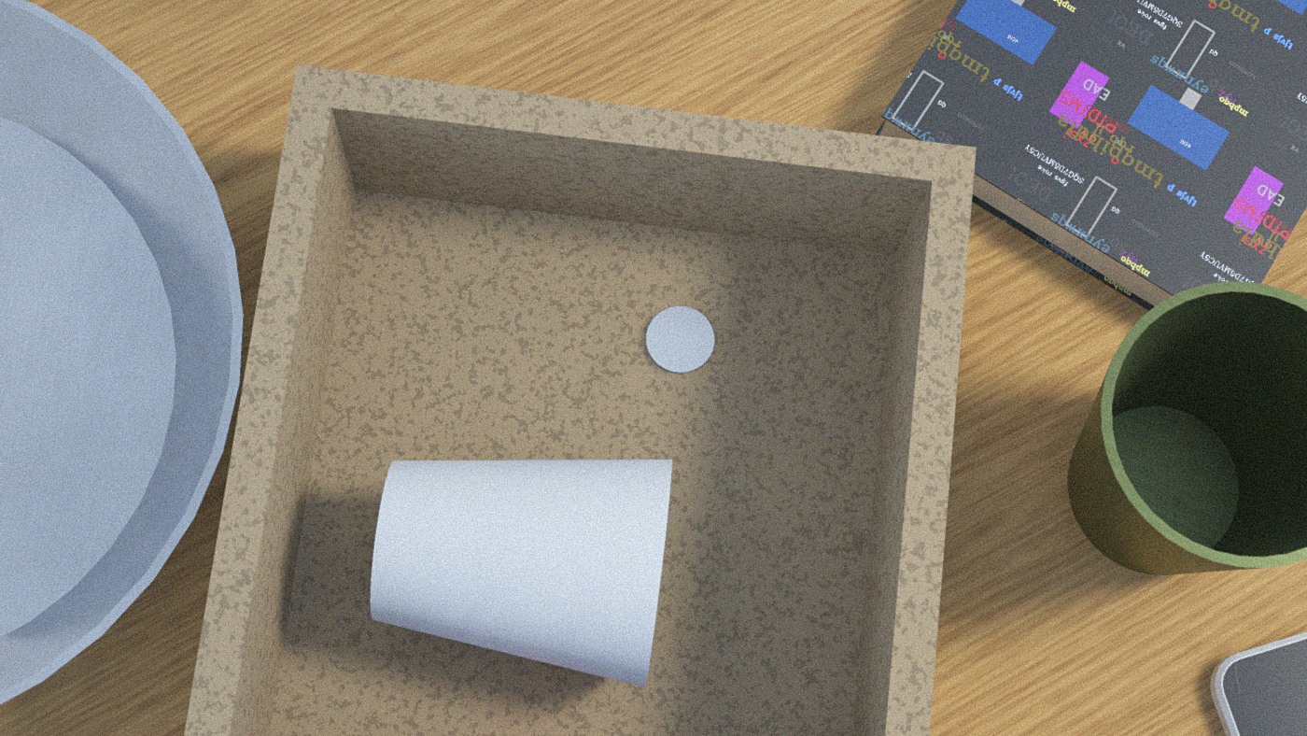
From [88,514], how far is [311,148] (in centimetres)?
13.9

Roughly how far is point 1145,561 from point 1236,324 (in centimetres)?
7.7

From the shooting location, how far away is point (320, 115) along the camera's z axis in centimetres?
60.9

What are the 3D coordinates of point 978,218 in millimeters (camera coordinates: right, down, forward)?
(107, -49, 689)

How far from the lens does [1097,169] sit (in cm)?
67.1

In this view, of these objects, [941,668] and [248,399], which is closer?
[248,399]

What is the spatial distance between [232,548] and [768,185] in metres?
0.191

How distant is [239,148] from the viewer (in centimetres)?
68.5

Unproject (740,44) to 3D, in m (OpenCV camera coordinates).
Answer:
(0.029, -0.108, 0.701)

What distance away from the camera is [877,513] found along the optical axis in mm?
647

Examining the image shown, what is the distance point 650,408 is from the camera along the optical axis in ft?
2.184

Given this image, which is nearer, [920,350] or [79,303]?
[920,350]

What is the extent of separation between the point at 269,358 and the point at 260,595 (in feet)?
0.218

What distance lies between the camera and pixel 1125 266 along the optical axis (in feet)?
2.180

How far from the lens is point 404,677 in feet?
2.106

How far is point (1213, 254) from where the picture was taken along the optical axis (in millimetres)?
666

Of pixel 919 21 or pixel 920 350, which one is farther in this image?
pixel 919 21
